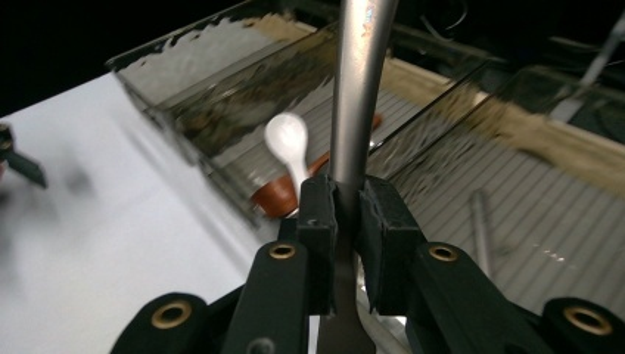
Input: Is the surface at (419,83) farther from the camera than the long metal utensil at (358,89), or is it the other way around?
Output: surface at (419,83)
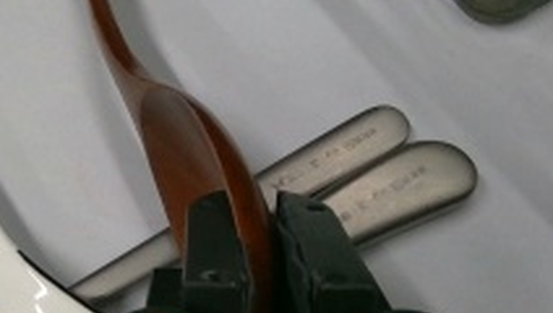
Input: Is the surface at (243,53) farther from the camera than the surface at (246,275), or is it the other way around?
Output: surface at (243,53)
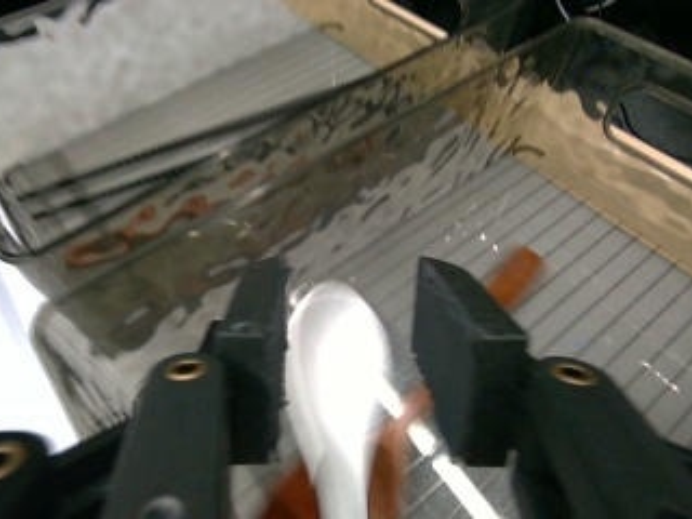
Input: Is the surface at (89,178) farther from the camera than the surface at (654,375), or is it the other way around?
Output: surface at (89,178)
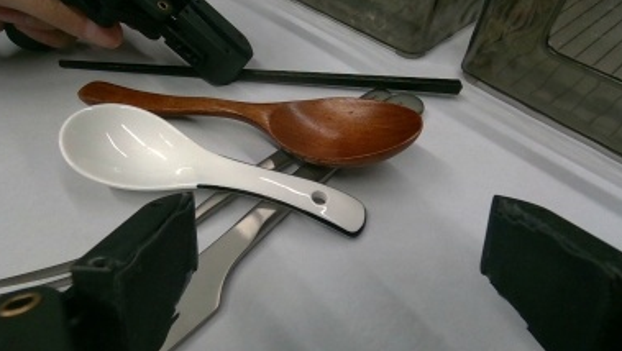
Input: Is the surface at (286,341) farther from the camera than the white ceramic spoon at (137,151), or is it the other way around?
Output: white ceramic spoon at (137,151)
